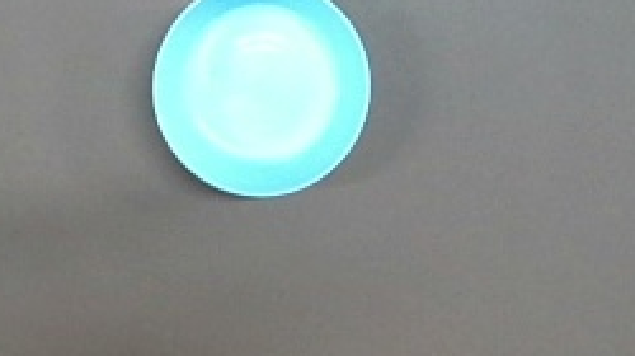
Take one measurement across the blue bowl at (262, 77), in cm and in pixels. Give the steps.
Actual span ≈ 12.3 cm
Edge pixels: (153, 87), (369, 87)
Span in pixels = 369 - 153 = 216 px
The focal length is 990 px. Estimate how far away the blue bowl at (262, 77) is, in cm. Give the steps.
Distance = focal length * actual span / span in pixels = 990 * 12.3 / 216 = 56.4 cm
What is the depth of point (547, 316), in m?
0.61
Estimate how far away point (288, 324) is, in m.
0.62
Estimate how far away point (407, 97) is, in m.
0.58
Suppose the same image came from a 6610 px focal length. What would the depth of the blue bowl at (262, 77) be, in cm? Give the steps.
Distance = focal length * actual span / span in pixels = 6610 * 12.3 / 216 = 376.4 cm
